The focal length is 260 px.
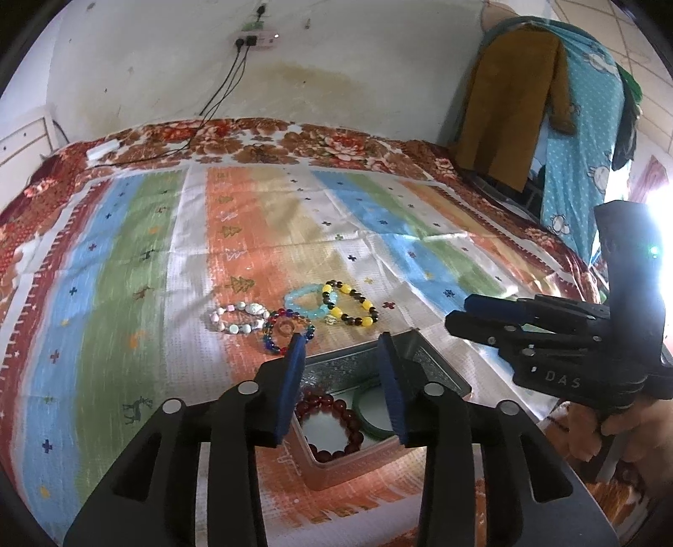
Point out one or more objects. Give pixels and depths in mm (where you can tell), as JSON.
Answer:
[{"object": "multicolour bead bracelet", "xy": [288, 334]}, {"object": "striped cloth", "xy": [168, 260], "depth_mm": 325}, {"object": "square metal tin", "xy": [427, 365]}, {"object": "yellow-and-dark bead bracelet", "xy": [350, 304]}, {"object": "red bead bracelet", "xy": [336, 430]}, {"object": "green bangle", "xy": [370, 420]}]

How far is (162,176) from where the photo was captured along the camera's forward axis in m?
0.53

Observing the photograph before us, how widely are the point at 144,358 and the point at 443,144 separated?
5.489 ft

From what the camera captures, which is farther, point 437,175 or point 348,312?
point 437,175

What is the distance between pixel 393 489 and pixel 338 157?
3.304ft

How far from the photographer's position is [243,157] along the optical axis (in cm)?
74.9

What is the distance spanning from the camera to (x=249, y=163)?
2.325 feet

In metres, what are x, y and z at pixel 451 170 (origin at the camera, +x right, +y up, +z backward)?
(0.559, 0.545, -1.144)

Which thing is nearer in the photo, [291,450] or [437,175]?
[291,450]

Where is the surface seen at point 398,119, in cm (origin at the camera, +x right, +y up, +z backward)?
(30.0, 82.8, -114.4)

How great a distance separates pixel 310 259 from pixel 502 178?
1.05 m

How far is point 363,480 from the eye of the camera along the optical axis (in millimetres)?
171

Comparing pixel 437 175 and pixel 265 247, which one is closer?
pixel 265 247

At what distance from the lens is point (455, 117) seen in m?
1.23

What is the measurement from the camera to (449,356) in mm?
297

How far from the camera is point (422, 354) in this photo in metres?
0.24

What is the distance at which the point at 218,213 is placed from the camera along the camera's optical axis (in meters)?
0.46

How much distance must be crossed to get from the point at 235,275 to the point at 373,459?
0.957 feet
